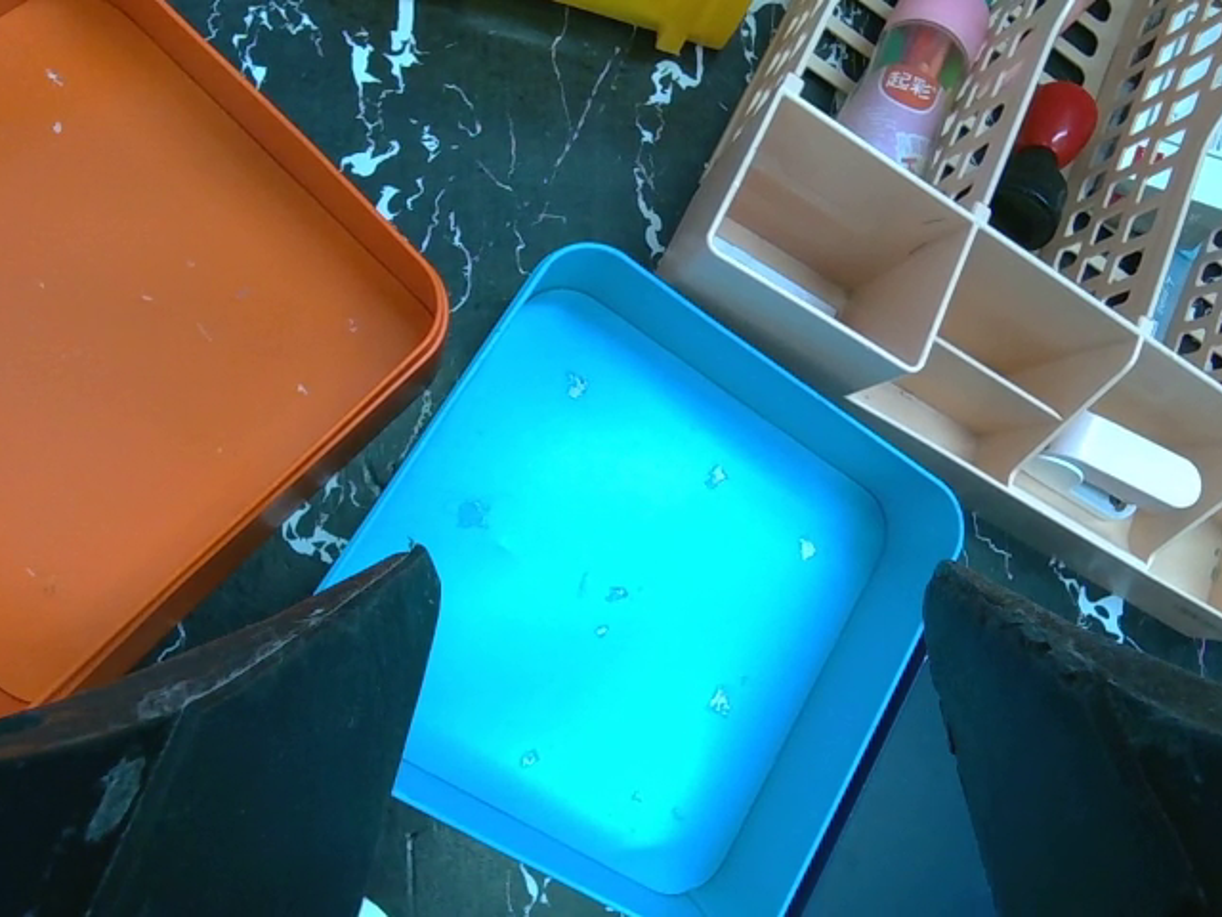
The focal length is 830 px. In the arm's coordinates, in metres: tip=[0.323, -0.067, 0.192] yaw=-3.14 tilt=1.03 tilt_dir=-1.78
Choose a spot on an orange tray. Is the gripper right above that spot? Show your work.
Orange tray: at (168, 310)
Spot straight below the gripper: (528, 564)
Offset right in the picture ~ -0.126 m
Offset up in the picture ~ 0.086 m
Picture right, in the arm's axes = (cos(yaw), sin(yaw)) = (cos(-3.14), sin(-3.14)) = (-1.000, -0.002)
Picture up, in the arm's axes = (-sin(yaw), cos(yaw)) = (0.002, -1.000)
Move = offset right * picture right + offset up * picture up = -0.126 * (-1.000, -0.002) + 0.086 * (0.002, -1.000) = (0.126, -0.086) m
Goal = tip + move = (0.323, -0.067) + (0.126, -0.086) = (0.449, -0.153) m
Distance to move = sqrt(0.126**2 + (-0.086)**2) = 0.153 m
Lined up (within 0.02 m)? 0.153 >= 0.02, so no
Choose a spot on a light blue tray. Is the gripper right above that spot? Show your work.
Light blue tray: at (686, 535)
Spot straight below the gripper: (528, 564)
Offset right in the picture ~ 0.063 m
Offset up in the picture ~ 0.012 m
Picture right, in the arm's axes = (cos(yaw), sin(yaw)) = (cos(-3.14), sin(-3.14)) = (-1.000, -0.002)
Picture up, in the arm's axes = (-sin(yaw), cos(yaw)) = (0.002, -1.000)
Move = offset right * picture right + offset up * picture up = 0.063 * (-1.000, -0.002) + 0.012 * (0.002, -1.000) = (-0.063, -0.012) m
Goal = tip + move = (0.323, -0.067) + (-0.063, -0.012) = (0.260, -0.079) m
Distance to move = sqrt((-0.063)**2 + (-0.012)**2) = 0.064 m
Lined up (within 0.02 m)? 0.064 >= 0.02, so no
